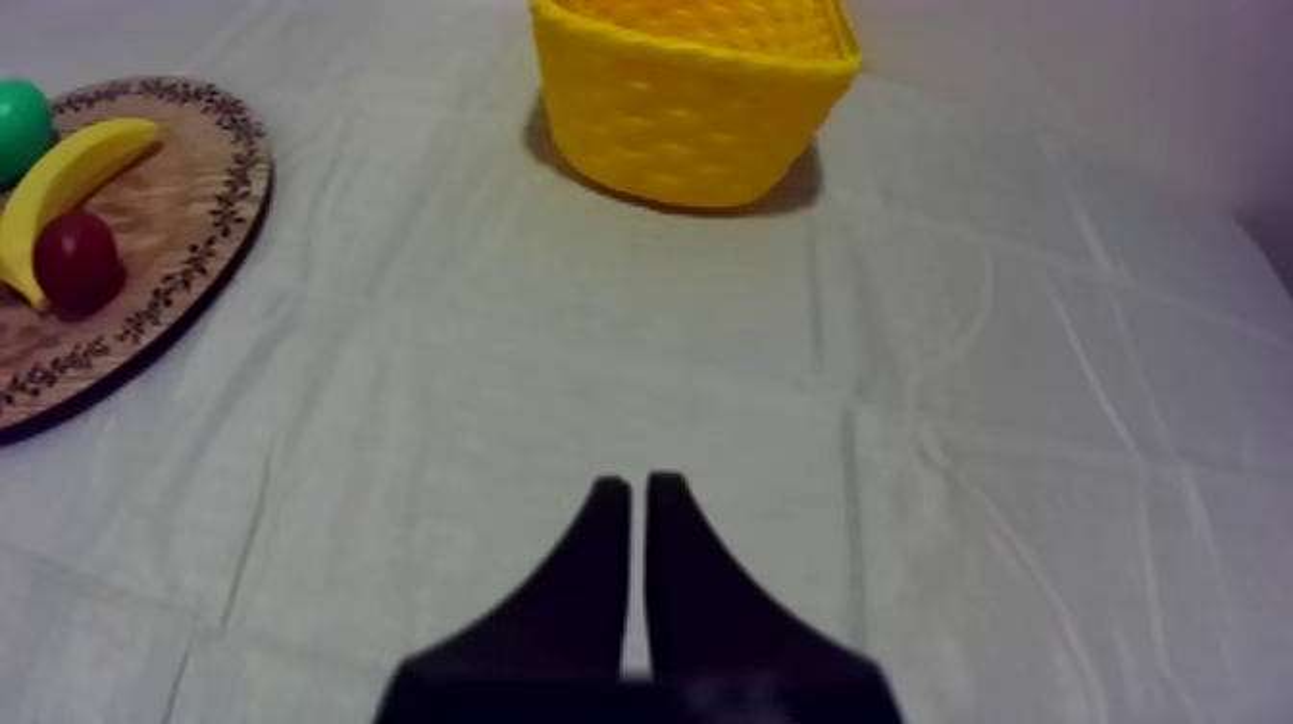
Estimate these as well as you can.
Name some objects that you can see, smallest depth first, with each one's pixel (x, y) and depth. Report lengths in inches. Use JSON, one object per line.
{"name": "dark red fruit", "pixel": [77, 264], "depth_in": 10.7}
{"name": "yellow banana", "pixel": [89, 156], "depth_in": 12.9}
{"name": "round wooden tray", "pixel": [183, 216], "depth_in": 13.3}
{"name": "yellow basket", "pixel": [693, 103], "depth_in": 14.0}

